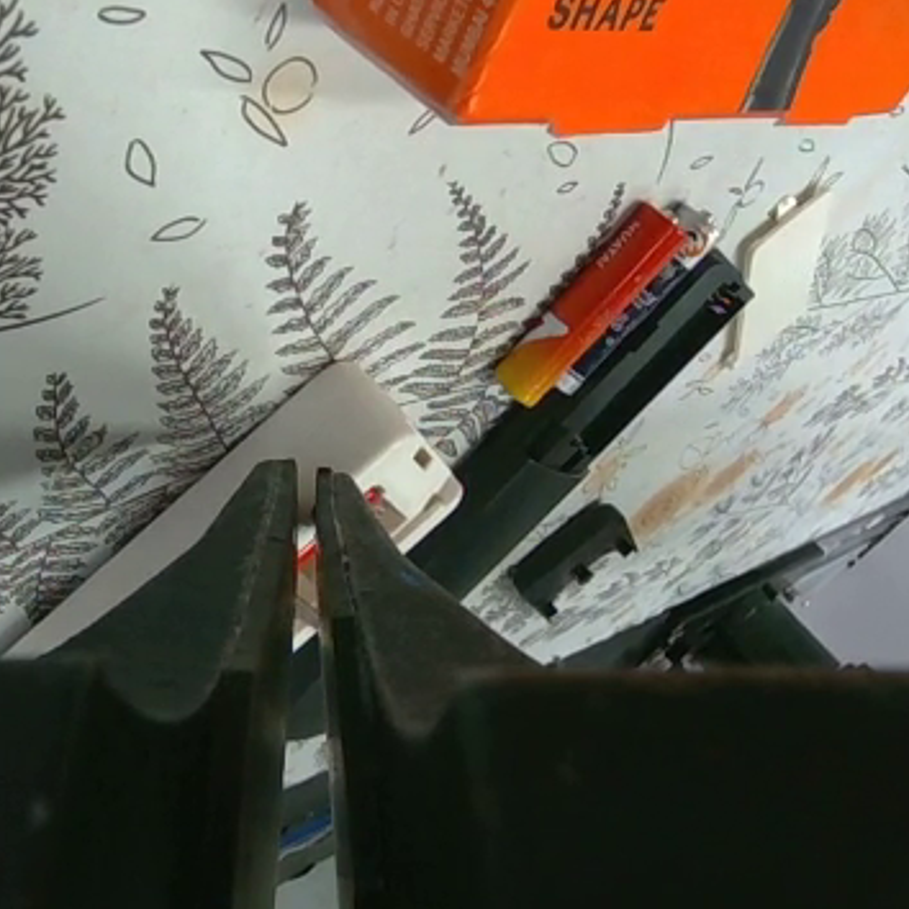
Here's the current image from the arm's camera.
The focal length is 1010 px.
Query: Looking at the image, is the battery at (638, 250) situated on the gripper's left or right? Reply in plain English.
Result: Aligning the TCP with the battery at (638, 250) requires a shift to the right.
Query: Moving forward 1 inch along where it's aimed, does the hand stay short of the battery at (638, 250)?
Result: Yes.
